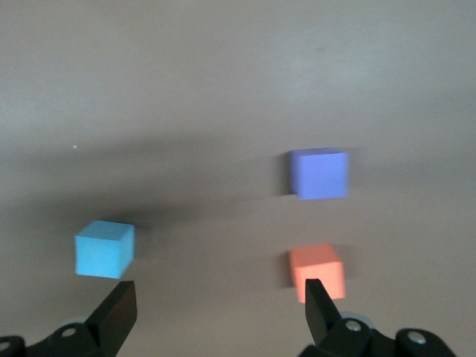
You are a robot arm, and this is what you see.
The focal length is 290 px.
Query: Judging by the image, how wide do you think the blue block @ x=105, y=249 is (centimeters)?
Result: 8.7 centimeters
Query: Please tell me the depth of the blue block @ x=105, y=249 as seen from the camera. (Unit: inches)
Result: 15.8 inches
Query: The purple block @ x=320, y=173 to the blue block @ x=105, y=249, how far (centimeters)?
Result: 31.2 centimeters
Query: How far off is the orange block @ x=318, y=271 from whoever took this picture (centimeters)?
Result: 41.3 centimeters
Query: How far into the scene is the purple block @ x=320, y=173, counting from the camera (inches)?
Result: 14.7 inches
